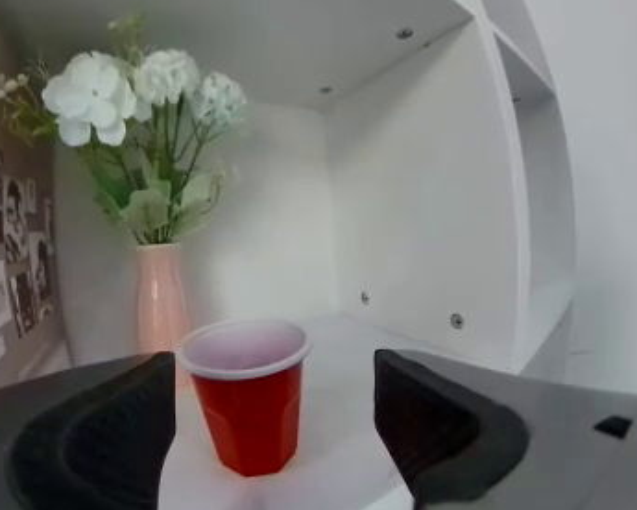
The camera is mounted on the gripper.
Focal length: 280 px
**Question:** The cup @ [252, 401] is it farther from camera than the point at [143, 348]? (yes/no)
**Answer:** no

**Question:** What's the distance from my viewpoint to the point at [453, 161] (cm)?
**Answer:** 24.0 cm

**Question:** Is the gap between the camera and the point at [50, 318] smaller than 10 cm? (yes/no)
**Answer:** no

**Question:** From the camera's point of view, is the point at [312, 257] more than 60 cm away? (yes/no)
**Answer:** no

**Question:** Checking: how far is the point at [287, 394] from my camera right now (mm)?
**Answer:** 131 mm

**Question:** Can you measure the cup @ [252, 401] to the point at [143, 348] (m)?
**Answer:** 0.152 m

